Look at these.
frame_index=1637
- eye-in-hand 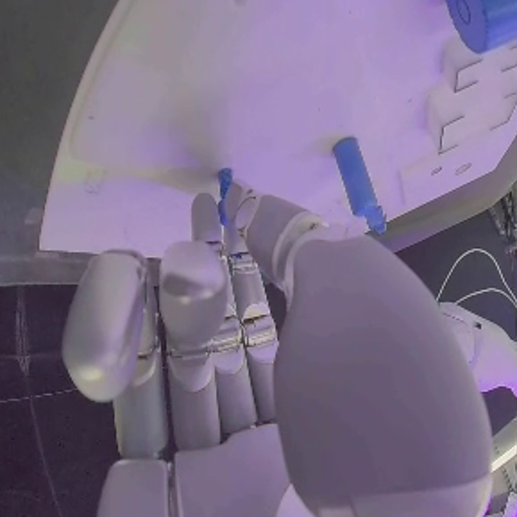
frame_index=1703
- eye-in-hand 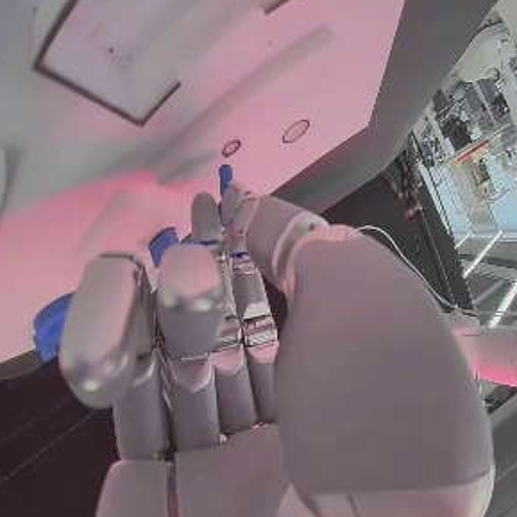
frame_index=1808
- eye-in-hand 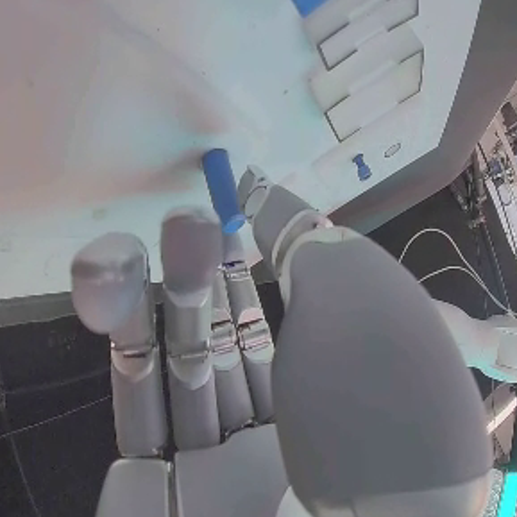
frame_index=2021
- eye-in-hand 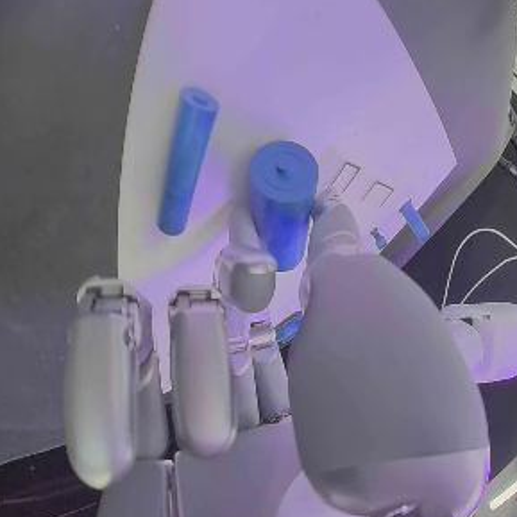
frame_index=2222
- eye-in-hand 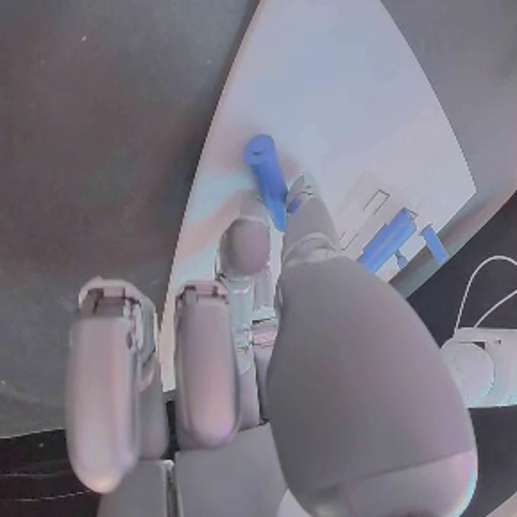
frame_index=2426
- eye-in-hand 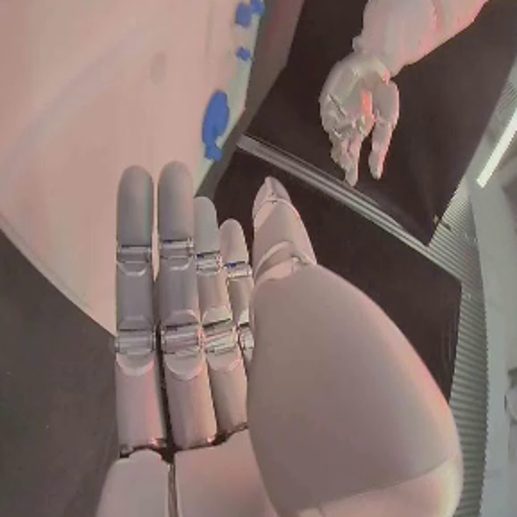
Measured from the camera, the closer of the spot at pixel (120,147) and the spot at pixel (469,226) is the spot at pixel (120,147).
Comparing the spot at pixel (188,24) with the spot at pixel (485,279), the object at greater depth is the spot at pixel (485,279).
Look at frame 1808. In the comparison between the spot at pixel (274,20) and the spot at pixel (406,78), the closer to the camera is the spot at pixel (274,20).
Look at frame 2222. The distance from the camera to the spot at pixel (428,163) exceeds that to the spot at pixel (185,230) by 4 centimetres.
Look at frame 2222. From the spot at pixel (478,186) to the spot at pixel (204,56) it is 39 centimetres.
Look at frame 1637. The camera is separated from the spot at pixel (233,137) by 13 centimetres.
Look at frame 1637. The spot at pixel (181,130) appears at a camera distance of 12 centimetres.
